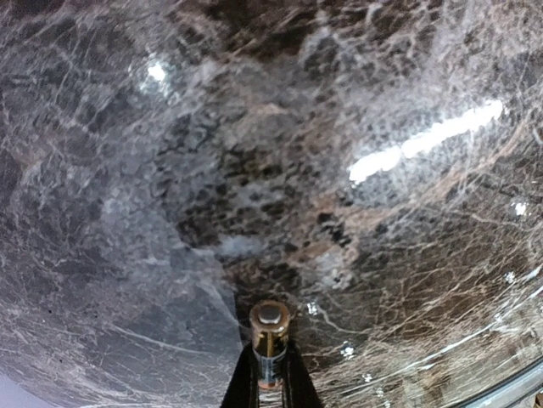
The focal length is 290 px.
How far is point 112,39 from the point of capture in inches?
1.54

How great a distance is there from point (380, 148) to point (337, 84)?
15 mm

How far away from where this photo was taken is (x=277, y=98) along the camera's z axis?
47 millimetres

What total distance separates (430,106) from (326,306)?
59 mm

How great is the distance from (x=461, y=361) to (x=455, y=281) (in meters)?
0.095

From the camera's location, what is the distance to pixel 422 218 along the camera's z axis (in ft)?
0.206

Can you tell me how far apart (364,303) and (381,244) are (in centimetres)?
2.4

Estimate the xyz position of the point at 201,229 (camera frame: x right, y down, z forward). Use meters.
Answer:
(-0.014, 0.005, 0.062)

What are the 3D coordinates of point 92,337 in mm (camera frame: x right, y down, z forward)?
(-66, 50, 90)

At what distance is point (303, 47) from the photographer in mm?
42

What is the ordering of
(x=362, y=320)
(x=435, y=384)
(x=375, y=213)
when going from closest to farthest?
(x=375, y=213), (x=362, y=320), (x=435, y=384)

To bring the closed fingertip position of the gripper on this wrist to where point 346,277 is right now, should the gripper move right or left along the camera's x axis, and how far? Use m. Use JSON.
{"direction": "right", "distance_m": 0.019}

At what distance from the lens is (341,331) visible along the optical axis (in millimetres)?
88

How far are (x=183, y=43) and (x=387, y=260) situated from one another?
2.64 inches

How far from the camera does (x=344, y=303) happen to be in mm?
79

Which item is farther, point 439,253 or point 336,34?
point 439,253

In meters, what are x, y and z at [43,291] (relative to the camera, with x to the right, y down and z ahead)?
(-0.074, 0.029, 0.075)

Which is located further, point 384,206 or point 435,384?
point 435,384

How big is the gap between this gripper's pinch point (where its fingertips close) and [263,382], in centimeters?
1.1

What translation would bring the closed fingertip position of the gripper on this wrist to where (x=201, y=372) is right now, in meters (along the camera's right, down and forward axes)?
(-0.028, 0.014, 0.011)

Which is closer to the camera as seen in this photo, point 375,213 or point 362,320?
point 375,213

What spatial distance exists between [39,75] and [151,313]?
0.230ft

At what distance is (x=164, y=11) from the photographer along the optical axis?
3.8 cm

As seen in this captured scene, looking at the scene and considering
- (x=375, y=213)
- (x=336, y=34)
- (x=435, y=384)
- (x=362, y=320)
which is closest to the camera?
(x=336, y=34)

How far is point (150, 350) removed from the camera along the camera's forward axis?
3.67 inches

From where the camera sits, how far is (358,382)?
119 mm

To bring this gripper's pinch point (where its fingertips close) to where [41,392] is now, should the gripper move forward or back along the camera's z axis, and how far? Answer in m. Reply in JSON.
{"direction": "forward", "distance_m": 0.060}
